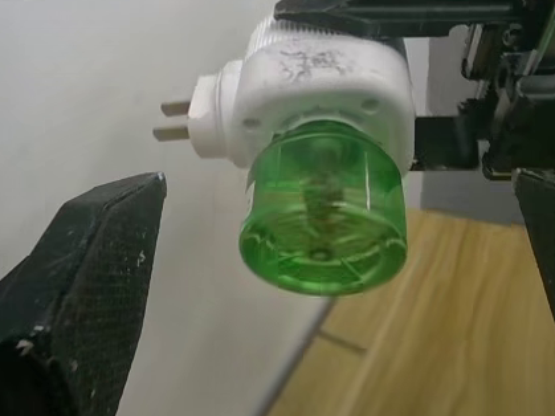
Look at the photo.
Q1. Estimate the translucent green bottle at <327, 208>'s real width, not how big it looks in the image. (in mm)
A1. 33mm.

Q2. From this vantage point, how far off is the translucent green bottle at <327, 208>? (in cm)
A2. 10.6cm.

